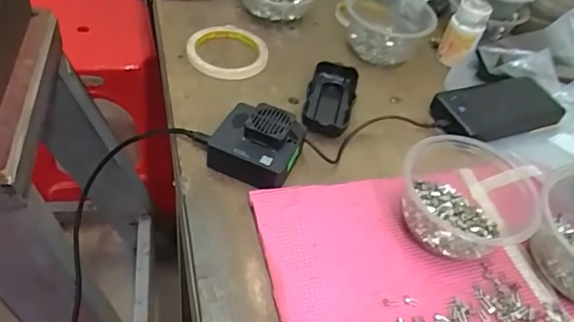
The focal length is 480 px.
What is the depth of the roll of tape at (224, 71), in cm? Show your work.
Edges: (186, 52), (268, 52)
True span: about 10.2 cm
Span in pixels = 268 - 186 = 82 px
Depth = focal length * true span / span in pixels = 480 * 10.2 / 82 = 59.7 cm
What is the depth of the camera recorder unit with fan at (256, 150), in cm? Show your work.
Edges: (215, 131), (295, 164)
True span: about 8.4 cm
Span in pixels = sqrt((295 - 215)^2 + (164 - 131)^2) = 87 px
Depth = focal length * true span / span in pixels = 480 * 8.4 / 87 = 46.3 cm
